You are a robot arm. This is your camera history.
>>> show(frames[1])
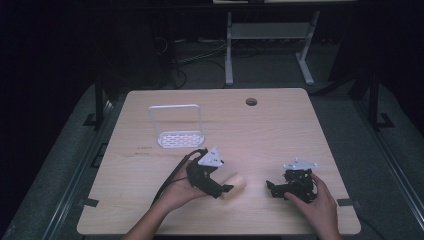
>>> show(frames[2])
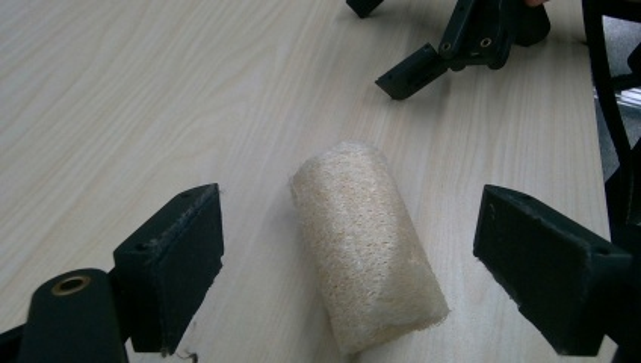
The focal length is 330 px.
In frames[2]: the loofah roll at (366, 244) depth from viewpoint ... 12.6 cm
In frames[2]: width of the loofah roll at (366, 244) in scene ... 4.3 cm
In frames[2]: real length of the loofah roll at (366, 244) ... 7.9 cm
